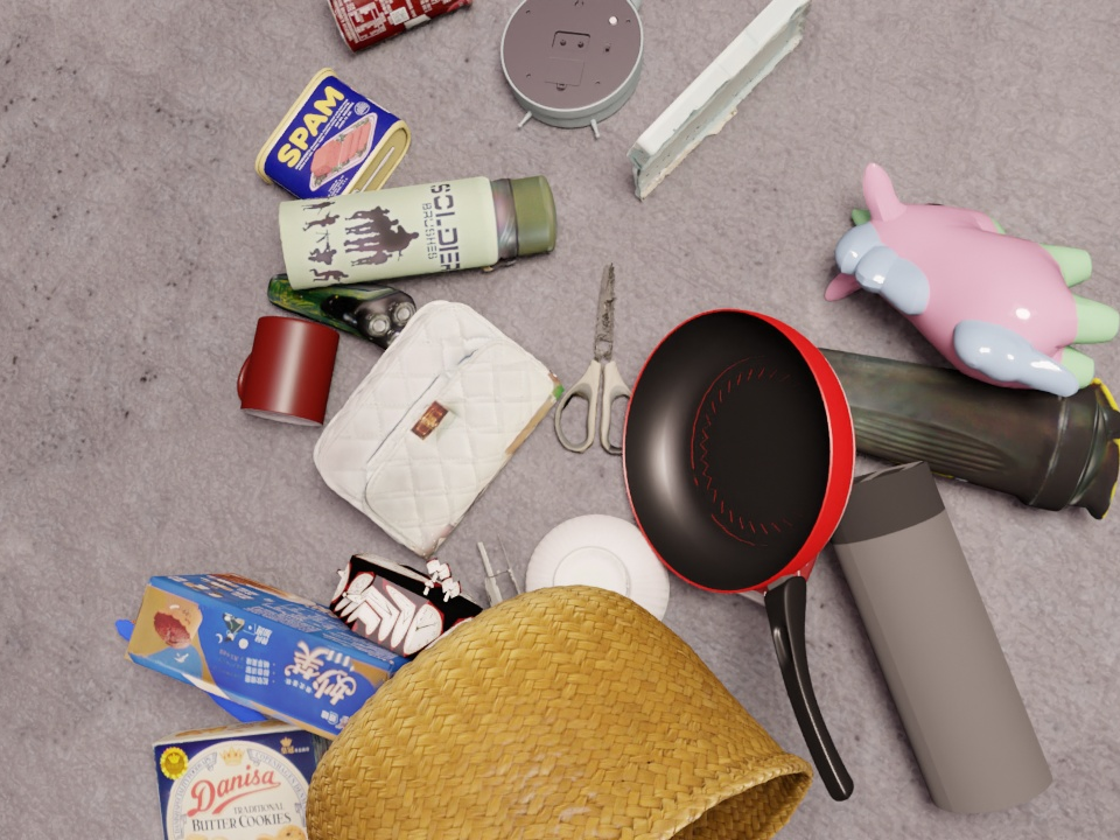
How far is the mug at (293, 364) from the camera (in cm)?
94.9
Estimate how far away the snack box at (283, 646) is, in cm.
85.7
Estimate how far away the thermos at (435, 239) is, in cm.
91.6
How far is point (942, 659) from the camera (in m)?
0.733
